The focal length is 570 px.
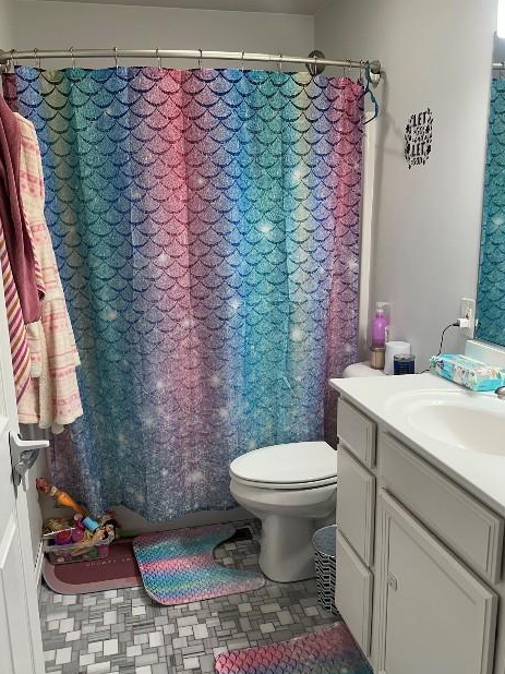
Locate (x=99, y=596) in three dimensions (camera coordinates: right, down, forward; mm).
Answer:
(-603, 1021, 2202)

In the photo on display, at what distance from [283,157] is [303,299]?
1.94ft

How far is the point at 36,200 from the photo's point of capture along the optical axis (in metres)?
1.84

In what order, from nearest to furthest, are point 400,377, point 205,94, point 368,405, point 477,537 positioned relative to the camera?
point 477,537 < point 368,405 < point 400,377 < point 205,94

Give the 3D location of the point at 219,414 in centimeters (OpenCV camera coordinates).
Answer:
(-15, 34, 249)

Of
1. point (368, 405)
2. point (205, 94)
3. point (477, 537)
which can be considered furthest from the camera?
point (205, 94)

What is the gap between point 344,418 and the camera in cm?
170

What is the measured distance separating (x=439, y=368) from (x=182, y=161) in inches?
48.9

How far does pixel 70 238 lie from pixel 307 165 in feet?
3.30

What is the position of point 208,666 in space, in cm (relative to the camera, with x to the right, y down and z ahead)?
(-14, 109, 185)

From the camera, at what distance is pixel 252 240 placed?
7.72 ft

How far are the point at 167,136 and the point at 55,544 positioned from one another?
5.75ft

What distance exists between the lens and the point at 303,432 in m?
2.59

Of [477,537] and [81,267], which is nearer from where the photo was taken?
[477,537]

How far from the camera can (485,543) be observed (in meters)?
1.06

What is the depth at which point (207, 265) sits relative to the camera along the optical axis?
7.64 ft

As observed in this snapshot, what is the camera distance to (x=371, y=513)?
1.54 metres

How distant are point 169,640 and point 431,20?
232 centimetres

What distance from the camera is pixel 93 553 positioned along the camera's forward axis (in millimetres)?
2433

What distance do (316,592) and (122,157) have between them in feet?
6.03

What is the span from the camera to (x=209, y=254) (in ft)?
7.60

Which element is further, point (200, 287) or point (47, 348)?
point (200, 287)
